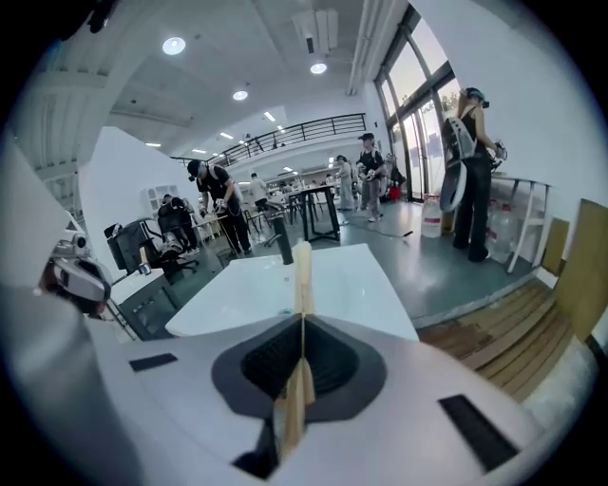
**Is the separation between the spot at column 351, row 226 and the camera under 100 centimetres? Write 1 for yes and 0 for no.**
0

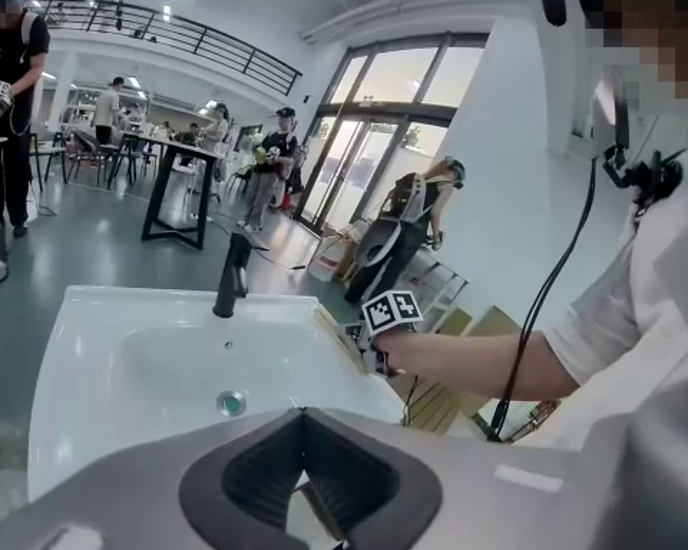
**Is the separation between the spot at column 439, row 353 and the camera under 16 centimetres? Write 1 for yes and 0 for no.**
0

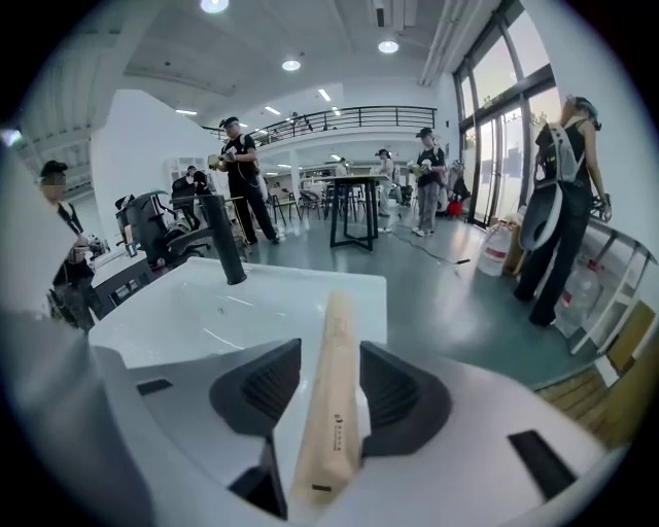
**Is the separation between the spot at column 423, row 330 and the camera under 180 centimetres? Write 1 for yes and 0 for no.**
1

